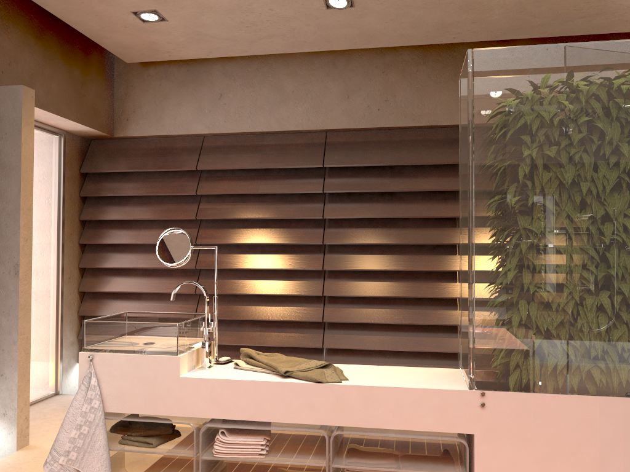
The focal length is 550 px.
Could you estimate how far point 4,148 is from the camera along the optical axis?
3.01 metres

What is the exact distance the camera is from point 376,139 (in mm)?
4045

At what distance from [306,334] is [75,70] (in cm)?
252

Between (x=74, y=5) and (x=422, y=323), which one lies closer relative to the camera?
(x=74, y=5)

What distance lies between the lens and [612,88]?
1.84m

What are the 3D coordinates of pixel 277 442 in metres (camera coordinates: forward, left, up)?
(2.21, 0.15, -0.84)

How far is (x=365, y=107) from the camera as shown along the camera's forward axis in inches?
159

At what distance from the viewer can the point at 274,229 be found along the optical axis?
162 inches

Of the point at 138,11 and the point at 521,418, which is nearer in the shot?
the point at 521,418

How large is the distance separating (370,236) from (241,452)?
2.18 m

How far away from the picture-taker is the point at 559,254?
1.86 metres

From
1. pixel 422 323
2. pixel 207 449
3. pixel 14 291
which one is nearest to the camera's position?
pixel 207 449

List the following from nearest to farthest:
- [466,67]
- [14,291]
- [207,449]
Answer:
[466,67] < [207,449] < [14,291]

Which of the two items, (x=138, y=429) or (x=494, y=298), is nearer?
(x=494, y=298)

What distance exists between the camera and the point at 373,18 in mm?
3309

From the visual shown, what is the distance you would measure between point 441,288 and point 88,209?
282 cm

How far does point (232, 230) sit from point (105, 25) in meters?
1.63

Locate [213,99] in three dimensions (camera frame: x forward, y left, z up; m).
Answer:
(4.24, 0.79, 1.06)

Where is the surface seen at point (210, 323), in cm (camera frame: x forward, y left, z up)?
(225, 43, -36)

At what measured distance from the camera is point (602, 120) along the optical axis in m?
1.84

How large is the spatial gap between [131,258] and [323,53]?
217 cm

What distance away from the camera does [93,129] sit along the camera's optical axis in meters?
4.13

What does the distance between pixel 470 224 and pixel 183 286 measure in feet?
9.15
